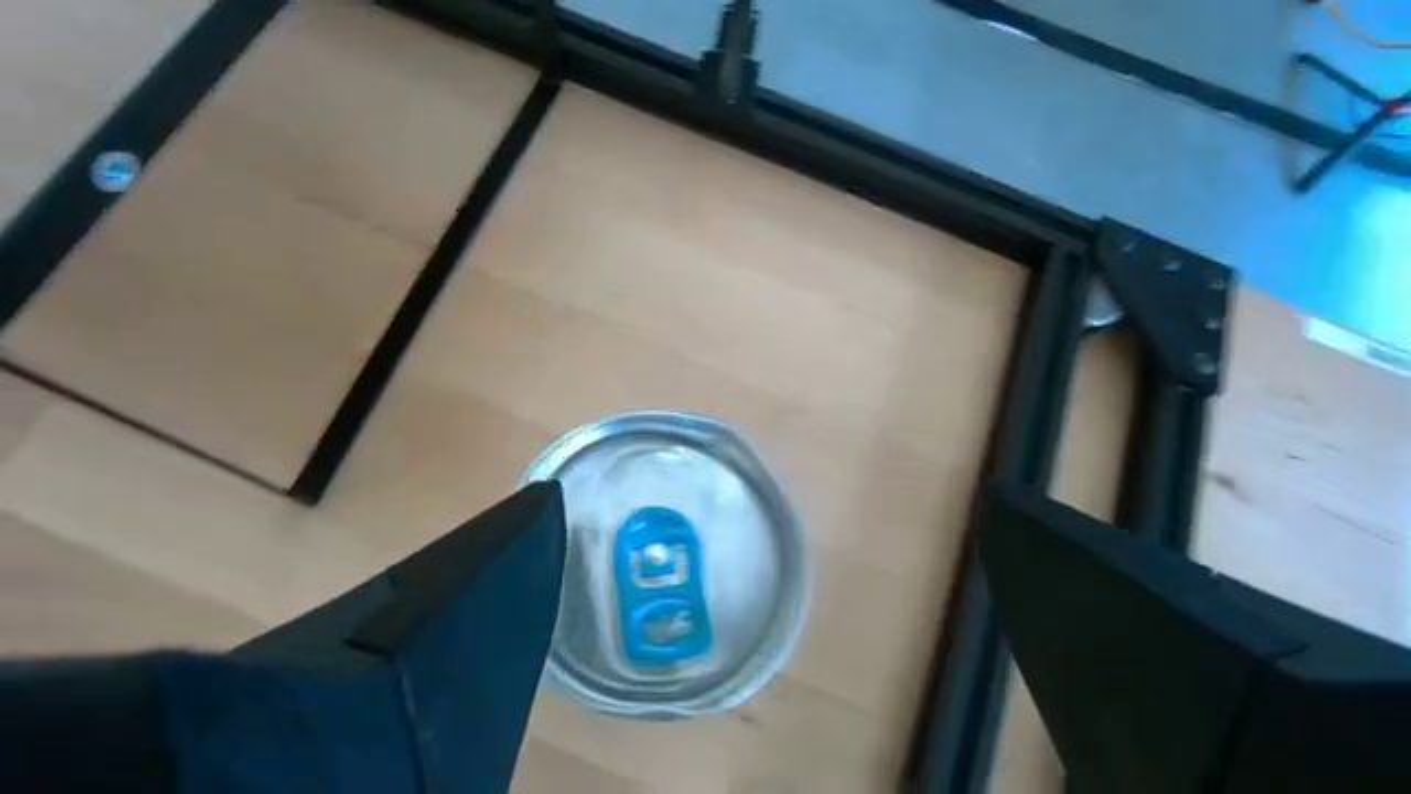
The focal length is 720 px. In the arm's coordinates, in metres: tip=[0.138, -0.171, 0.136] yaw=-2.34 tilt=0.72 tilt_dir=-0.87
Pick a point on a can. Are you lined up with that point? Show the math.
Can: at (688, 576)
Spot straight below the gripper: (700, 601)
Gap right in the picture ~ -0.003 m
Gap up in the picture ~ 0.008 m
Picture right, in the arm's axes = (cos(yaw), sin(yaw)) = (cos(-2.34), sin(-2.34)) = (-0.696, -0.718)
Picture up, in the arm's axes = (-sin(yaw), cos(yaw)) = (0.718, -0.696)
Move = gap right * picture right + gap up * picture up = -0.003 * (-0.696, -0.718) + 0.008 * (0.718, -0.696) = (0.008, -0.003) m
Target = tip + move = (0.138, -0.171) + (0.008, -0.003) = (0.146, -0.174) m
Distance to move = sqrt(0.008**2 + (-0.003)**2) = 0.009 m
Lined up (within 0.02 m)? 0.009 < 0.02, so yes
